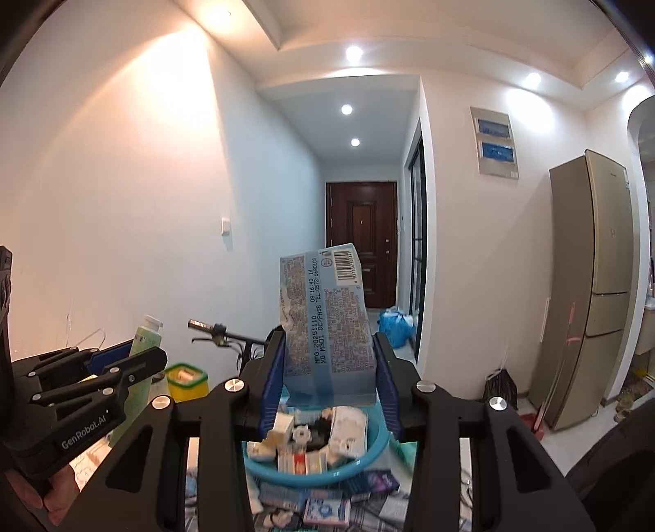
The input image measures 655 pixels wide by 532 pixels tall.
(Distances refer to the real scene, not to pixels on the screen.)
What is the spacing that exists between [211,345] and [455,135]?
1.949 metres

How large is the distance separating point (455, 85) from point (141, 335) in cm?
200.3

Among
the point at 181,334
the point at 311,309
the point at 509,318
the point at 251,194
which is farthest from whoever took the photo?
the point at 251,194

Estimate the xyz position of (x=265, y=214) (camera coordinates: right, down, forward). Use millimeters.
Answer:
(-487, -470, 1940)

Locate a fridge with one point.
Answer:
(590, 286)

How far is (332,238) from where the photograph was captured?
13.729 feet

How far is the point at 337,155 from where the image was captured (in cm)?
346.2

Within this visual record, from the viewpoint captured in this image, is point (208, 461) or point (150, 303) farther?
point (150, 303)

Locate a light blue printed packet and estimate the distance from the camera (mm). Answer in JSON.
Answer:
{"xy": [327, 323], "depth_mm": 107}

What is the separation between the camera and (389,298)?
410.3cm

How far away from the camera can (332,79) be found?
142.9cm

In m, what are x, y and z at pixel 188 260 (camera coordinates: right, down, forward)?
(-0.671, -0.061, 1.097)

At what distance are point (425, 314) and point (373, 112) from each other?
1876mm

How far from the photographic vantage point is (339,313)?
0.355 feet

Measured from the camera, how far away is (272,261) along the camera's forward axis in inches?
83.21

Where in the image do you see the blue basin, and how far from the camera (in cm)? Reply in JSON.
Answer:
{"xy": [370, 452], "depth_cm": 33.6}

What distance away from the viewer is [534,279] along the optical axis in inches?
49.91

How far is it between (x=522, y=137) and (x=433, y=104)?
68.6 centimetres

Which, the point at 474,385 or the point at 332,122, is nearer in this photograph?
the point at 474,385

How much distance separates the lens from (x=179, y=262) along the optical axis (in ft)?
3.390
